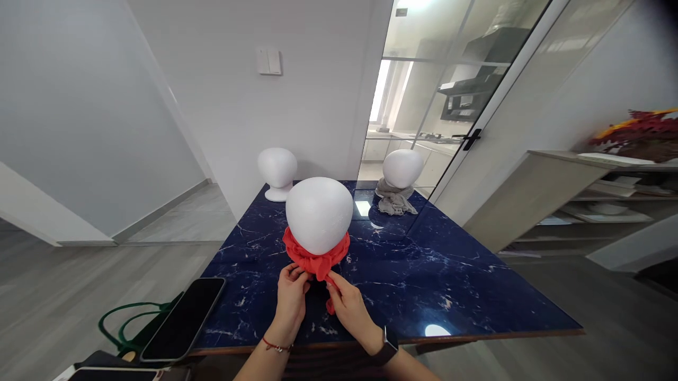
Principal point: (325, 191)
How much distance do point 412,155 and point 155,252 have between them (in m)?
2.002

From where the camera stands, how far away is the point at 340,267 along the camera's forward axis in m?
0.436

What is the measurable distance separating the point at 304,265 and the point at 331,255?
69 millimetres

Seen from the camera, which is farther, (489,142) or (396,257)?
(489,142)

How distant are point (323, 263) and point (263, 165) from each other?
1.694 feet

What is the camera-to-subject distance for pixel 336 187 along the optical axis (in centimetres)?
37.6

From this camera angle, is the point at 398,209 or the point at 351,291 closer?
the point at 351,291

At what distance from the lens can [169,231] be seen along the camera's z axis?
154.3cm

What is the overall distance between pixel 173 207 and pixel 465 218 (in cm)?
297.5

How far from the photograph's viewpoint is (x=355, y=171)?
3.141ft

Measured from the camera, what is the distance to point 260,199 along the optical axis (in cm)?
73.7

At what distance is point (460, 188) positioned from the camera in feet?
4.214

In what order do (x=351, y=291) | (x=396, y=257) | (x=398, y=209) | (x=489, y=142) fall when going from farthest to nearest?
(x=489, y=142) → (x=398, y=209) → (x=396, y=257) → (x=351, y=291)

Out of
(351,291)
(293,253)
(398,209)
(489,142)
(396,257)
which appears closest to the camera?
(351,291)

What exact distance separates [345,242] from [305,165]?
56.4 centimetres

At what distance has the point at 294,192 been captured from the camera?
372mm

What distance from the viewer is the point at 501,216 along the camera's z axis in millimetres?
1107

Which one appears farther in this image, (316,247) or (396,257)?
(396,257)

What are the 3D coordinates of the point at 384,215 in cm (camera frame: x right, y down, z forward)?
(23.3, 12.8, 65.1)

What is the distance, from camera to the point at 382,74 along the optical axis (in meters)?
2.771

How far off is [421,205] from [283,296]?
0.674 meters

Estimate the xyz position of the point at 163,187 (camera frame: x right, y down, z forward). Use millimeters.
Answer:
(-1716, -56, 1734)

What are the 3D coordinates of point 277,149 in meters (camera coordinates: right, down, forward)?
(-0.188, -0.216, 0.637)
